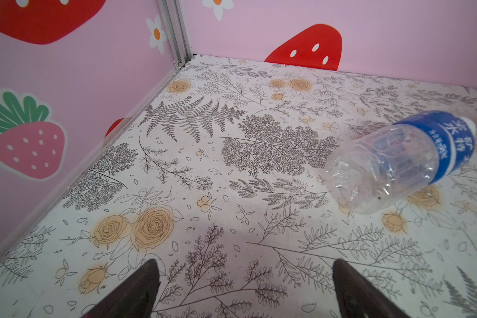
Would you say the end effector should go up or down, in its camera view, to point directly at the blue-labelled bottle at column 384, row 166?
up
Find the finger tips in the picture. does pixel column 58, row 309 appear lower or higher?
lower
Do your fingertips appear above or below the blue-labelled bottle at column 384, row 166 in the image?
below
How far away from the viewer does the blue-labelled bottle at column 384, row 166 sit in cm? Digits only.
14.4
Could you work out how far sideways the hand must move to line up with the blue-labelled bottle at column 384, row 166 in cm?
right: 11.2
